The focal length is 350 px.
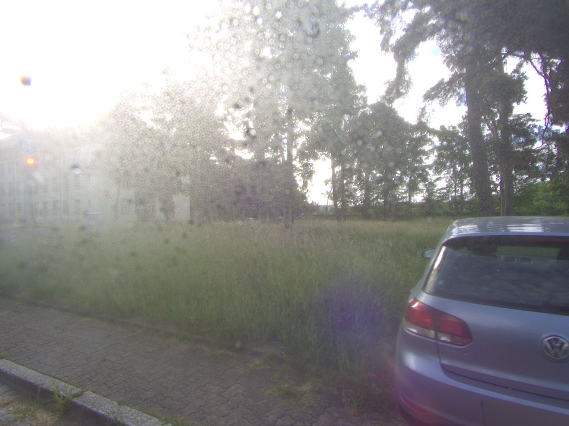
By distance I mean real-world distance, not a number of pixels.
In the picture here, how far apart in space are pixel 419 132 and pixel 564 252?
5204mm

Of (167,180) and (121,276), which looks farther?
(167,180)

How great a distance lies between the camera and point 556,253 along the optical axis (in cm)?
189

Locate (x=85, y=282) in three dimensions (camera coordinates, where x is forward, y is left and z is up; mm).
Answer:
(5776, 3275, -1096)

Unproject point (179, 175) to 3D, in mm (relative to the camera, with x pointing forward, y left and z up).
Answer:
(31657, 9420, 3277)

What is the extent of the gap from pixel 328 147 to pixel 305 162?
3.23 meters

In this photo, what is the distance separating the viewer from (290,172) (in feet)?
68.9

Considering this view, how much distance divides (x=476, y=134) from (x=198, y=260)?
977 centimetres

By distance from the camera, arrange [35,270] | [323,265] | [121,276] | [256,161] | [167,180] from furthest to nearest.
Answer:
[167,180], [256,161], [35,270], [121,276], [323,265]

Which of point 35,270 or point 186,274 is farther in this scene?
point 35,270

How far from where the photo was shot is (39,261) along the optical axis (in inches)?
276

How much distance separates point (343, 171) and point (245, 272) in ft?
146

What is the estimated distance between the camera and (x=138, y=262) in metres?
5.50

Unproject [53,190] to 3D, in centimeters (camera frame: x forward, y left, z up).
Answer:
(5525, 3607, 344)

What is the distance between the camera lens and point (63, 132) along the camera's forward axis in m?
16.0

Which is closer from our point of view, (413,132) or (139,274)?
(139,274)

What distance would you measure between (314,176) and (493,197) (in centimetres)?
1206

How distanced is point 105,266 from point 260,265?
3.13 metres

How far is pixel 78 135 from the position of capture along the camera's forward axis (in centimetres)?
1711

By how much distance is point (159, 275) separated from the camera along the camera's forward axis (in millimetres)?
5219

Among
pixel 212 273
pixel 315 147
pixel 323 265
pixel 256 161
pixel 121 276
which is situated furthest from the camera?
pixel 256 161

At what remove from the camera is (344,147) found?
20.6 m

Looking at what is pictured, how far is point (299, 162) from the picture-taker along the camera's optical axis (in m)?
22.6
